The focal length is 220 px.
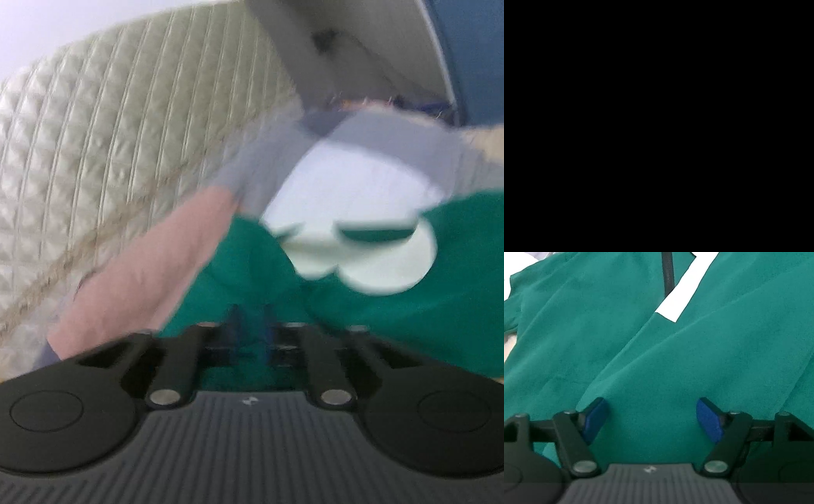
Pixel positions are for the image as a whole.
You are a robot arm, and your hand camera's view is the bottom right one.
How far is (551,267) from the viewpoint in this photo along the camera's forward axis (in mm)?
463

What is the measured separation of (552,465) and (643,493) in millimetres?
27

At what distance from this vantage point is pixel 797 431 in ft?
0.25

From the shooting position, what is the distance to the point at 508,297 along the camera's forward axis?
44.7 cm

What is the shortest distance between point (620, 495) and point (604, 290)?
325 mm

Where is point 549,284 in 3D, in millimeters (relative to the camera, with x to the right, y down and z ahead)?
(-212, -176, 365)

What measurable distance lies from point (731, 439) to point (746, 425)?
1.5 cm

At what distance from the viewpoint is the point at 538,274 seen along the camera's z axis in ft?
1.52

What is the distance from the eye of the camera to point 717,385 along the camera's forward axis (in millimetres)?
157

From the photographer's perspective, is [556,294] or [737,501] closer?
[737,501]

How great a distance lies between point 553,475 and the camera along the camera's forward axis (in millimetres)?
53

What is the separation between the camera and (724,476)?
0.191 feet

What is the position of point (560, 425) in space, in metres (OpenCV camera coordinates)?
(-0.040, 0.020, 0.085)

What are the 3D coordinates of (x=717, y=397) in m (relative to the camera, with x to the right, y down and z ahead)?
(0.041, 0.014, 0.152)

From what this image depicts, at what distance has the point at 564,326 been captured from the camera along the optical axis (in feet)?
0.97

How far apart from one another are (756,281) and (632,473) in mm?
236

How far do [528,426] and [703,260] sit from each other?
0.992 ft

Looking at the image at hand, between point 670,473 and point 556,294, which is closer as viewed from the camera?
point 670,473

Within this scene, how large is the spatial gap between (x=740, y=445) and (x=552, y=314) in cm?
32.6

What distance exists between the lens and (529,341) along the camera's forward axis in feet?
0.95

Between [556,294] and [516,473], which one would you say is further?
[556,294]
